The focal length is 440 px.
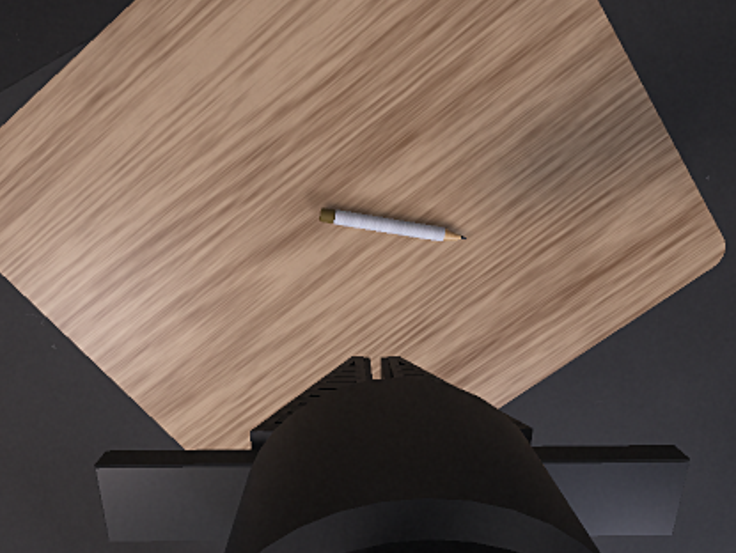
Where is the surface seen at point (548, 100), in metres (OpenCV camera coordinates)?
(0.106, -0.104, 0.265)

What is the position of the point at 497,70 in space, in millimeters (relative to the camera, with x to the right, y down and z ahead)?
(74, -119, 259)

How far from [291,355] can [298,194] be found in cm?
10.8

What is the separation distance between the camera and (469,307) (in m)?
0.296

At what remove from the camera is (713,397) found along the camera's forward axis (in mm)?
327

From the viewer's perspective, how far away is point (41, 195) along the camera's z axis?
0.847 feet

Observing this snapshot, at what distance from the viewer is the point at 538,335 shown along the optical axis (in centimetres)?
30.4

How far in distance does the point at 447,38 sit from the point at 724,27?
0.159 meters

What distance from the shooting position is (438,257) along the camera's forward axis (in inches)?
11.23

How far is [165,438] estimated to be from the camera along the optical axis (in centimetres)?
30.6

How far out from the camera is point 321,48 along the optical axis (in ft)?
0.818

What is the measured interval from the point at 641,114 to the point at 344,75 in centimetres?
17.8

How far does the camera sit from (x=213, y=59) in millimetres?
247

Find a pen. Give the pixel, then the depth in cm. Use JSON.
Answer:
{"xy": [387, 225], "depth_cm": 26.9}
